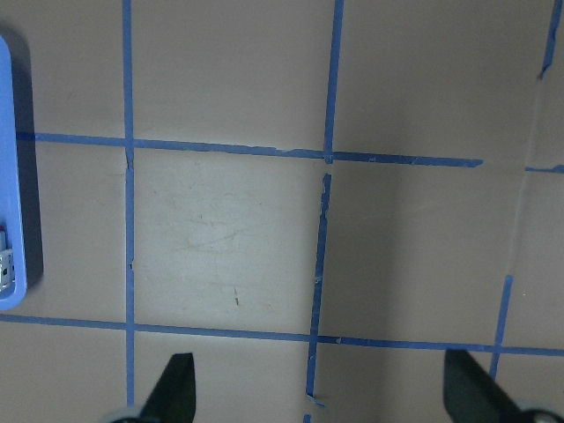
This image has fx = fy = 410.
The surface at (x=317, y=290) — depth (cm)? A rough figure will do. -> 52 centimeters
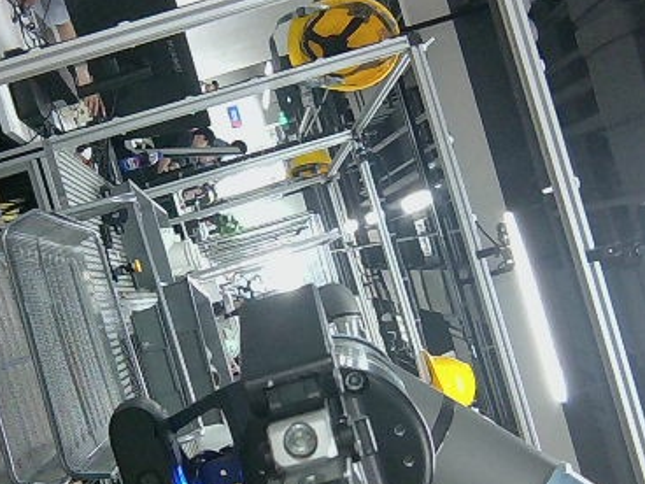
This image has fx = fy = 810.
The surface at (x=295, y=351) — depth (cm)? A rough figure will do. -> 24 centimeters
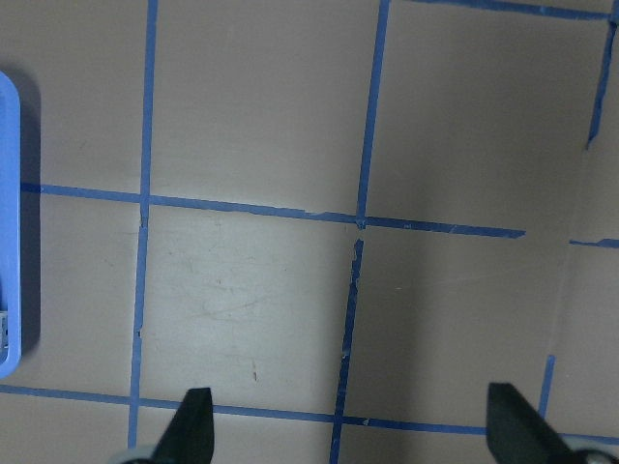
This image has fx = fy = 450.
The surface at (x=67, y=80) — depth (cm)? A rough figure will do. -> 48 centimeters
